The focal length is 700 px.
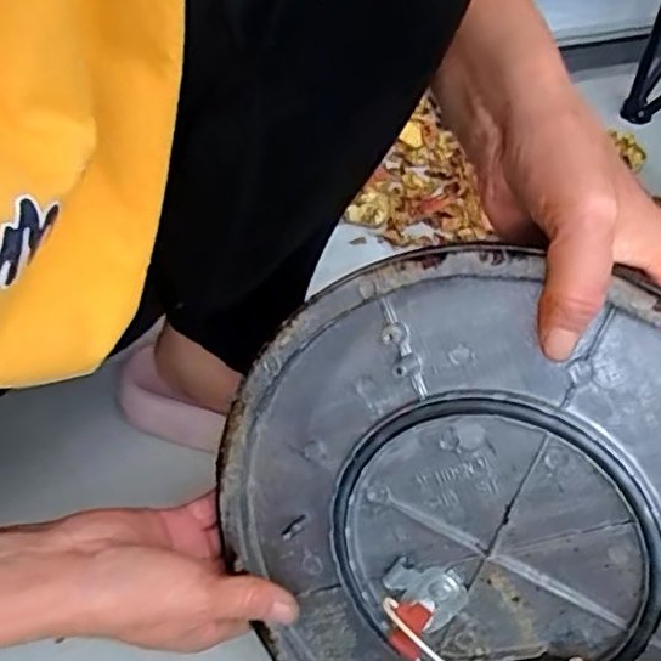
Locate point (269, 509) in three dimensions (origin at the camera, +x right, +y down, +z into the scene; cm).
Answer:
(-3.2, 9.6, 36.7)

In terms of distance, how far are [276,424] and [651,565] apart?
0.188 metres

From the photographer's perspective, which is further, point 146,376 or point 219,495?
point 146,376

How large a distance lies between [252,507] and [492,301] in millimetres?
170

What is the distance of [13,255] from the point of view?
220 mm

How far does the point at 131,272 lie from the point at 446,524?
177 mm

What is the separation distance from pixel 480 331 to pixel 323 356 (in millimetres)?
77

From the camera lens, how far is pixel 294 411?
13.68 inches

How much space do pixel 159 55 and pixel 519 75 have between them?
134 millimetres

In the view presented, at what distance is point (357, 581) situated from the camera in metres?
0.344

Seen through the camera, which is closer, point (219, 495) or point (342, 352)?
point (342, 352)

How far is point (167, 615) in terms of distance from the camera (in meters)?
0.307

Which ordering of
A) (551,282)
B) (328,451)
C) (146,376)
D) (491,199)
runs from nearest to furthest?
(551,282)
(491,199)
(328,451)
(146,376)

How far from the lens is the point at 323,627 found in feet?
1.201

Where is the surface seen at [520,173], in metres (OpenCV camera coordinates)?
(0.074, -0.060, 0.272)

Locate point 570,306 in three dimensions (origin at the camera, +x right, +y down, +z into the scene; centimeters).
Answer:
(8.7, -0.8, 24.9)

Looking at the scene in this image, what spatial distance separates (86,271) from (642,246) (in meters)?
0.212

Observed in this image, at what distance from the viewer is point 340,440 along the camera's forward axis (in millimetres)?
337

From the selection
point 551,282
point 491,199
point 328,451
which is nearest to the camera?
point 551,282

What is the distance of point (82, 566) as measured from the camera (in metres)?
0.303

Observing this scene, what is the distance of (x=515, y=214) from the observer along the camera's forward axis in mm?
292

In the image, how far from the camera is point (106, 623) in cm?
29.8

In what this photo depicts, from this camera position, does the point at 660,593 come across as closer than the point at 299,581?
Yes
